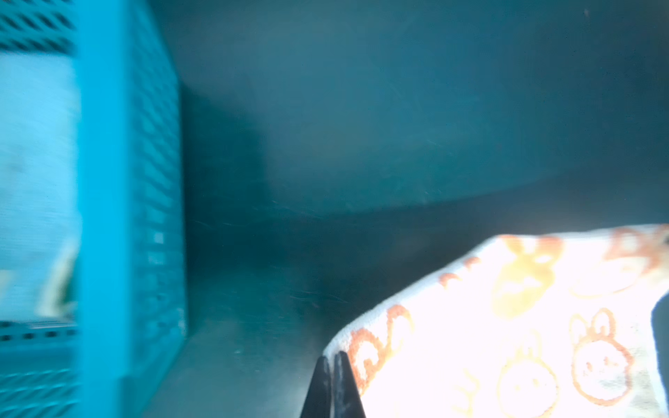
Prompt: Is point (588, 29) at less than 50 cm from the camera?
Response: Yes

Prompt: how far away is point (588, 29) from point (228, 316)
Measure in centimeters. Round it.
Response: Approximately 36 cm

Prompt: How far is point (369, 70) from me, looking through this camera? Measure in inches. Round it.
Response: Approximately 7 in

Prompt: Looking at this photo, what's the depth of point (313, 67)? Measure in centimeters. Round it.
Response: Approximately 18 cm

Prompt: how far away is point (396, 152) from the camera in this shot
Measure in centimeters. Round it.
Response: Approximately 18 cm

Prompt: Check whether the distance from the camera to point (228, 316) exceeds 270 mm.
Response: No

